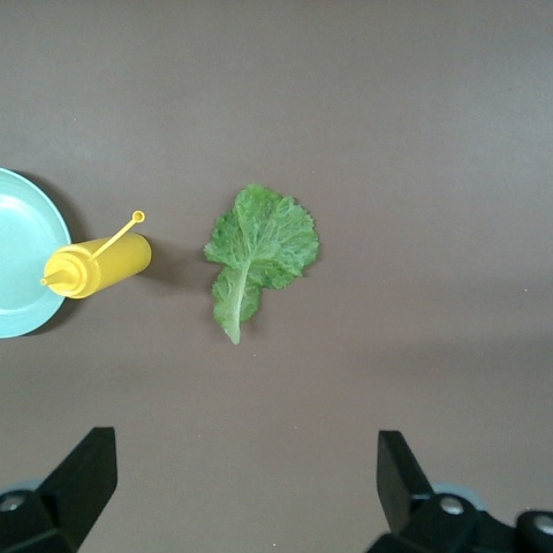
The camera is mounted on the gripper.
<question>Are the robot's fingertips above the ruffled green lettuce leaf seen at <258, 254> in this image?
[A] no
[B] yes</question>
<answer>A</answer>
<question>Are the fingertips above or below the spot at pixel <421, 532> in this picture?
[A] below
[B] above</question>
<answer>B</answer>
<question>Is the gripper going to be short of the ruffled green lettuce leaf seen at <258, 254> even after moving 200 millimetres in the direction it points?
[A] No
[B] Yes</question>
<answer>B</answer>
